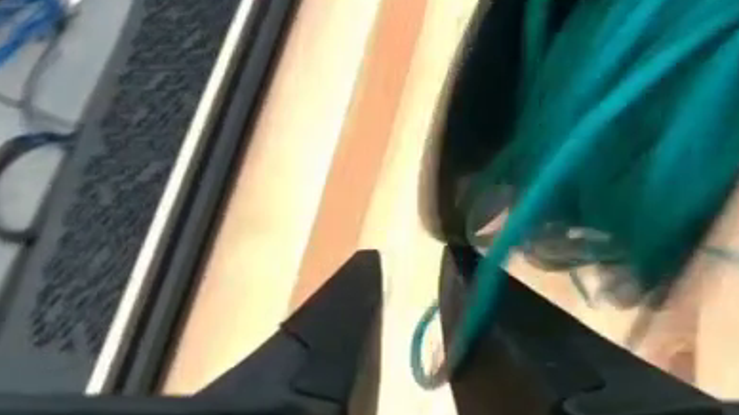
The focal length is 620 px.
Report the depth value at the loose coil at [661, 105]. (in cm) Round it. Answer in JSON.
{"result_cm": 8}
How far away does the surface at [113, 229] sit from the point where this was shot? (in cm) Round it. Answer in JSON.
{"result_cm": 58}
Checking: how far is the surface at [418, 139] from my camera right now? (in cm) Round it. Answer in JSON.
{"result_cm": 31}
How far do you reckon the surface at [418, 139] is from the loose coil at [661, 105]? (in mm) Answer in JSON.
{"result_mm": 232}
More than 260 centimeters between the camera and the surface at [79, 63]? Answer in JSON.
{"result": false}
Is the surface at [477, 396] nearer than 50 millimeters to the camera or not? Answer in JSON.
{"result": false}
